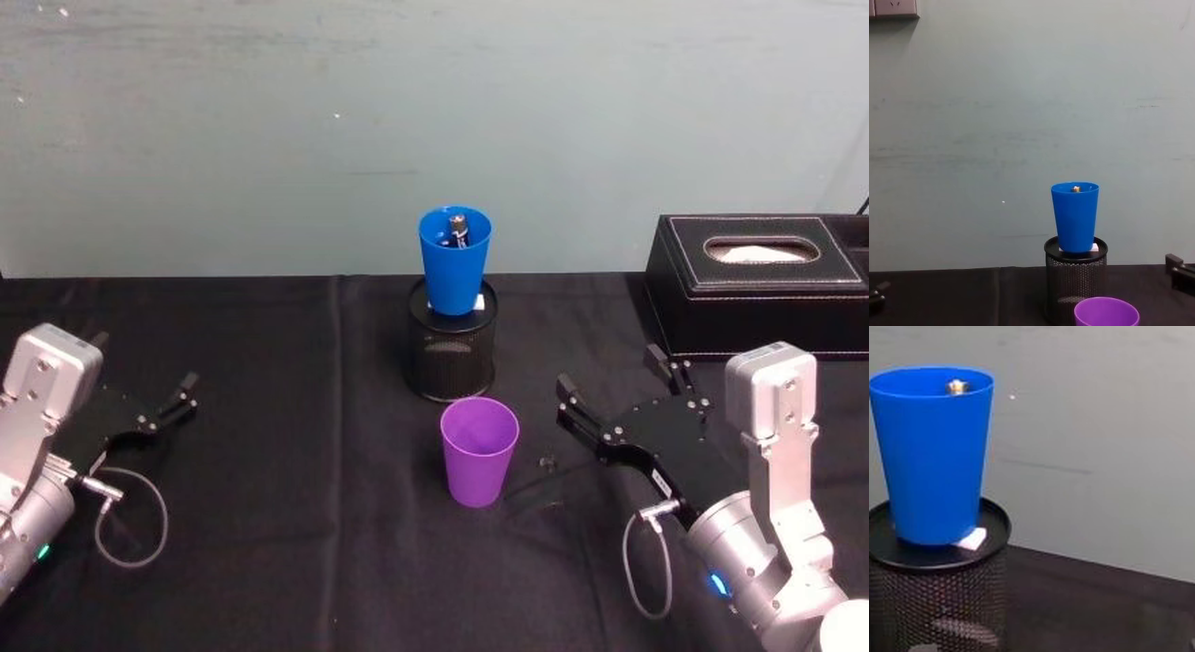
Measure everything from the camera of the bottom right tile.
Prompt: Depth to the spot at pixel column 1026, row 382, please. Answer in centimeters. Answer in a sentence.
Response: The camera is separated from the spot at pixel column 1026, row 382 by 77.7 cm.

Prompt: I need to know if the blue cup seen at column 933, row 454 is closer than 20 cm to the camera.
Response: No.

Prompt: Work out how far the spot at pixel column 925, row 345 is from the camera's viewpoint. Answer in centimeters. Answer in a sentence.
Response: The camera is separated from the spot at pixel column 925, row 345 by 80.0 cm.

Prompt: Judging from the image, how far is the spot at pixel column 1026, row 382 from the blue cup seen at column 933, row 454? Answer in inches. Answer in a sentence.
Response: Measured point to point, the spot at pixel column 1026, row 382 and the blue cup seen at column 933, row 454 are 20.0 in apart.

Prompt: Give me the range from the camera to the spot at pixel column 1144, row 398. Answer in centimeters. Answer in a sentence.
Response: The depth of the spot at pixel column 1144, row 398 is 73.8 cm.

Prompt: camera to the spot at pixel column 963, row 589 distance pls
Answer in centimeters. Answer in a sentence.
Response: The spot at pixel column 963, row 589 sits 30.5 cm from the camera.

